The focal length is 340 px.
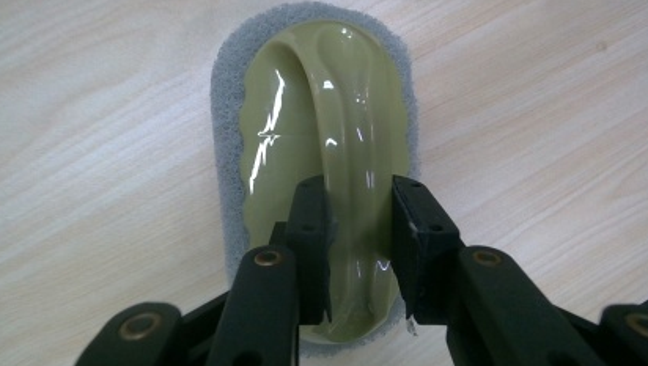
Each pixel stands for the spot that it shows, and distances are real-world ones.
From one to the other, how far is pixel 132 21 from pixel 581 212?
245mm

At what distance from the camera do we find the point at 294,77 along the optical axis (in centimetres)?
10.2

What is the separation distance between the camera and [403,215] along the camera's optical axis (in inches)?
3.43

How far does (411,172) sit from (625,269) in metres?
0.150

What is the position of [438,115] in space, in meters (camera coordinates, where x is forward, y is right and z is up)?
(0.169, 0.057, 0.034)

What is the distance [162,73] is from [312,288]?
0.121 metres

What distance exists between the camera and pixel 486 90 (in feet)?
0.563

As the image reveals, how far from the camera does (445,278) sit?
0.078 meters

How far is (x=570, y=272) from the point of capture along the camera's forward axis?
19.4 centimetres

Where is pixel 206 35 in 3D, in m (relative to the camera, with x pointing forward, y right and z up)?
(0.148, -0.051, 0.064)

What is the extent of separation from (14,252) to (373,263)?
156 mm

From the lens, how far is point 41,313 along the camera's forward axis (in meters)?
0.153

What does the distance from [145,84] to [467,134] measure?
0.154 metres

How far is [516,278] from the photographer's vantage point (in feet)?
0.213

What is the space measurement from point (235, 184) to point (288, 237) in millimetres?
89

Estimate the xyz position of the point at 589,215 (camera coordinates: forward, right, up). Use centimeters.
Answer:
(19.1, 15.1, -1.9)

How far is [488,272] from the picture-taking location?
0.221ft

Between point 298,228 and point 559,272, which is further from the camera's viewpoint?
point 559,272

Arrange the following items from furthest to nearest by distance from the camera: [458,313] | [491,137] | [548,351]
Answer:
1. [491,137]
2. [458,313]
3. [548,351]

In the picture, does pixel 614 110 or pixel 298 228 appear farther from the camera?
pixel 614 110

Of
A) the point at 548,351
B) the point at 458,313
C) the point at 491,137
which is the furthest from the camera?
the point at 491,137

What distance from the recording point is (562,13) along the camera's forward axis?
6.78 inches

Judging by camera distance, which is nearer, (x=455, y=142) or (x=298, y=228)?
(x=298, y=228)
